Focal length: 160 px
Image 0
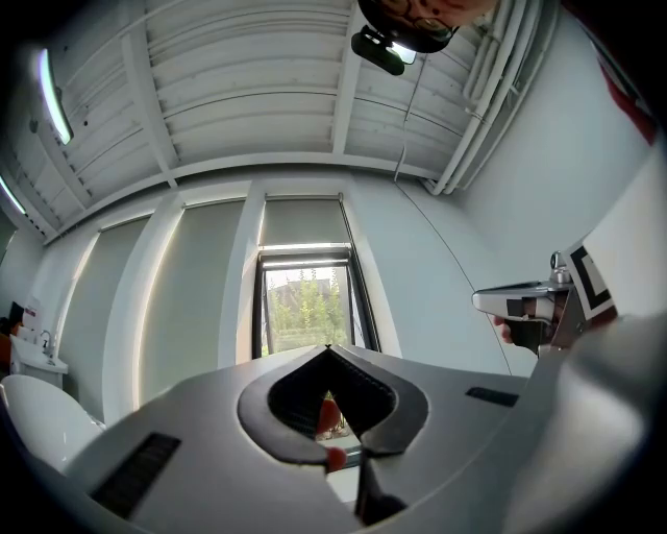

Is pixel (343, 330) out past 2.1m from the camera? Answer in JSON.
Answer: {"result": false}
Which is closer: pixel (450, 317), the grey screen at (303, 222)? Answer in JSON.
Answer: {"result": "pixel (450, 317)"}
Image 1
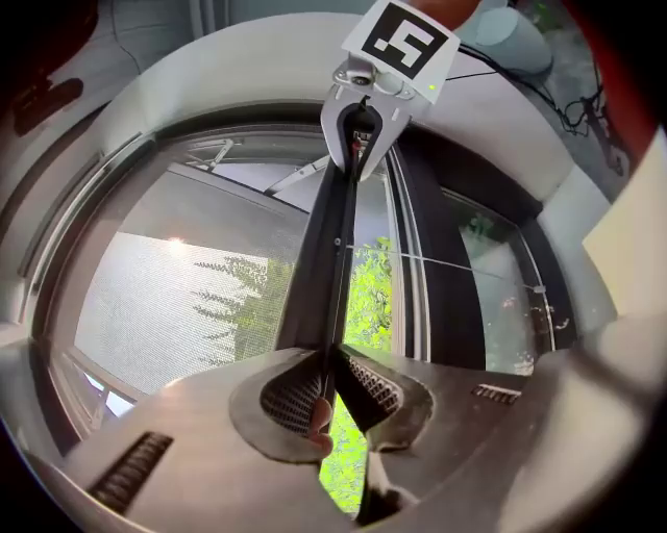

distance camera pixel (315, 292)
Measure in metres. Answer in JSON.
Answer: {"result_m": 0.12}
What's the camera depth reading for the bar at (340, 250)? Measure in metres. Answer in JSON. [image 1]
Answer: {"result_m": 0.13}
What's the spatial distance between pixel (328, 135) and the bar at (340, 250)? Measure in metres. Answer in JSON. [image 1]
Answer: {"result_m": 0.15}
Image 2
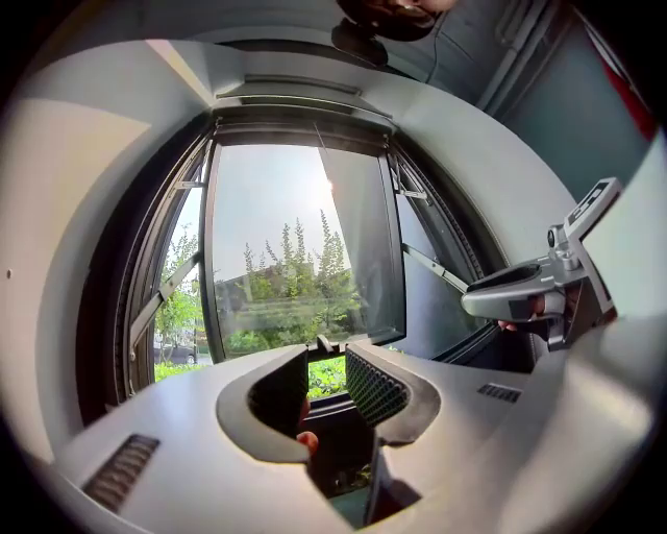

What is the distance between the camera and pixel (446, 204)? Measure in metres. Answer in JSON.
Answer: {"result_m": 0.36}
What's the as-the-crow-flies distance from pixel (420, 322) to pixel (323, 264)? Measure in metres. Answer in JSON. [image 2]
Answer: {"result_m": 0.48}
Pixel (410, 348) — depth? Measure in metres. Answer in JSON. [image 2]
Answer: {"result_m": 0.65}
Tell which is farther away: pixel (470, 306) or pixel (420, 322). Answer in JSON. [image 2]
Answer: {"result": "pixel (420, 322)"}
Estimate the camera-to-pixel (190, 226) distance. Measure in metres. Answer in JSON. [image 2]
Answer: {"result_m": 0.34}
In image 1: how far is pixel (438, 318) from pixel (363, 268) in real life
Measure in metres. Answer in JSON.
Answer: {"result_m": 0.55}
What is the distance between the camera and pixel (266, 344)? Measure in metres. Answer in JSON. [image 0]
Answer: {"result_m": 1.09}
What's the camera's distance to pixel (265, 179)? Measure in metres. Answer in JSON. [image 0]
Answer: {"result_m": 1.25}
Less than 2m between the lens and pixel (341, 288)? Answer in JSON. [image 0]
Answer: {"result": true}
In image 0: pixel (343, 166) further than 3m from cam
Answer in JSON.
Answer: {"result": false}
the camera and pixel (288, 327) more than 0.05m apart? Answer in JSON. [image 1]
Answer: {"result": true}
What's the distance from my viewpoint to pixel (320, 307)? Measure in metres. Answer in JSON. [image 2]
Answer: {"result_m": 0.52}
